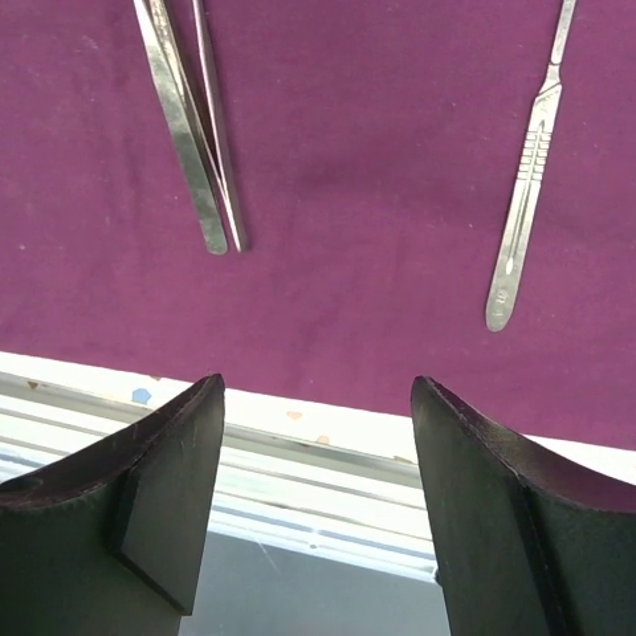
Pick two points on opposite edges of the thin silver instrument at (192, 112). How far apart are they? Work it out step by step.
True size ≈ 9.3 cm
Edges: (173, 27), (224, 251)
Apparent size = √((224 − 173)² + (251 − 27)²) = 230 px
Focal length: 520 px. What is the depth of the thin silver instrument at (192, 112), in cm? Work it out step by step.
Distance from the camera = focal length × true size ÷ apparent size = 520 × 9.3 ÷ 230 = 21.0 cm
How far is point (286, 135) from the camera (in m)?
0.210
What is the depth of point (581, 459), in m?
0.282
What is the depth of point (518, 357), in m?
0.251
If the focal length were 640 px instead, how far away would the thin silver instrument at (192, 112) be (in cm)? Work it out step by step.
Distance from the camera = focal length × true size ÷ apparent size = 640 × 9.3 ÷ 230 = 25.9 cm
